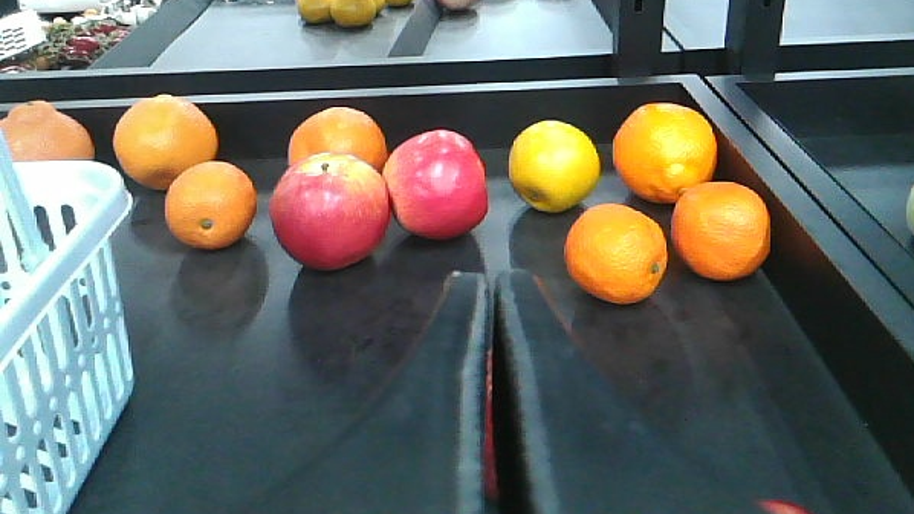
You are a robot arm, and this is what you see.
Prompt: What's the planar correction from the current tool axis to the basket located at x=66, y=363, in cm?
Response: It's 21.9 cm to the left and 18.0 cm down.

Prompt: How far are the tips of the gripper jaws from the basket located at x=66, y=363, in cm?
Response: That's about 36.8 cm.

